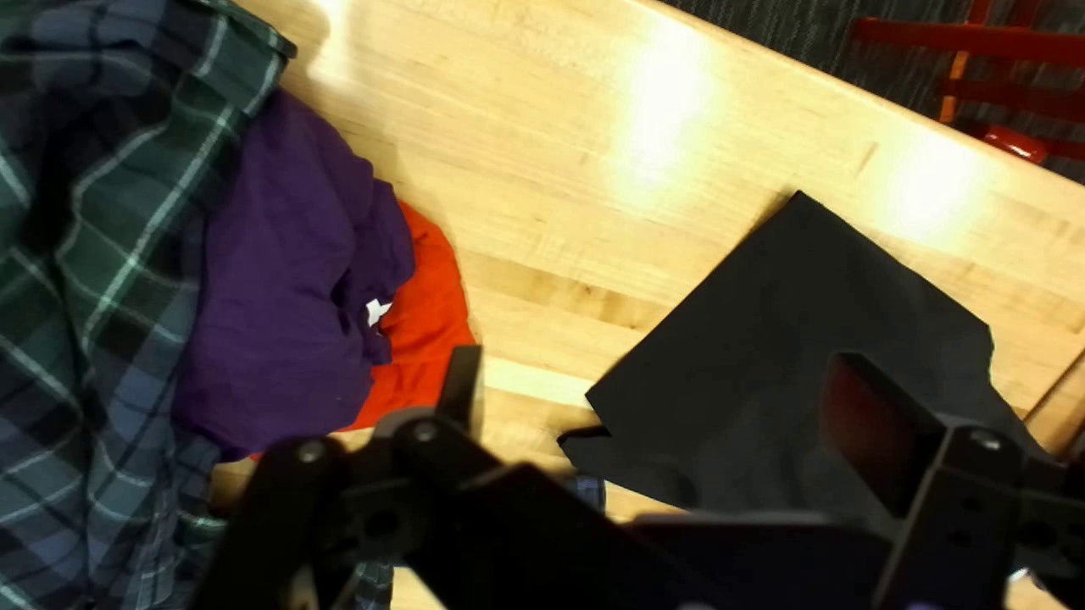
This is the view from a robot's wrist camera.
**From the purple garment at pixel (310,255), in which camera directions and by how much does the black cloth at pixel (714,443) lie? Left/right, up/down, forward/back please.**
Right by 0.251m, down by 0.134m, forward by 0.181m

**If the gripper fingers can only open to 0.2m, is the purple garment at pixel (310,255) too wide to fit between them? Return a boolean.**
False

